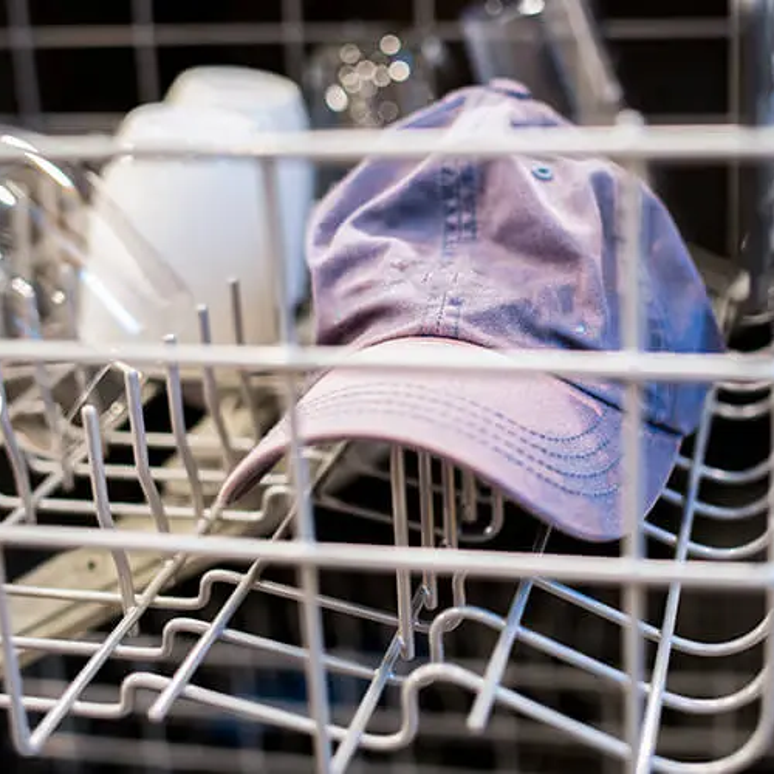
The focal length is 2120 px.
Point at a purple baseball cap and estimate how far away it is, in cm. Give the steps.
Location: (489, 304)
Edges: (341, 183), (671, 466)
Size in the image = sqrt((671 - 341)^2 + (466 - 183)^2) = 435 px
Physical size ≈ 17.8 cm
Distance from the camera = focal length * physical size / size in the image = 2120 * 17.8 / 435 = 86.7 cm
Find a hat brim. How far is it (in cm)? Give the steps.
Location: (482, 434)
Edges: (299, 403), (671, 468)
Size in the image = sqrt((671 - 299)^2 + (468 - 403)^2) = 378 px
Physical size ≈ 13.9 cm
Distance from the camera = focal length * physical size / size in the image = 2120 * 13.9 / 378 = 78.0 cm
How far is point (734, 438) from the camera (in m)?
1.189
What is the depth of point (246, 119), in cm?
116.6
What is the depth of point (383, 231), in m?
0.908
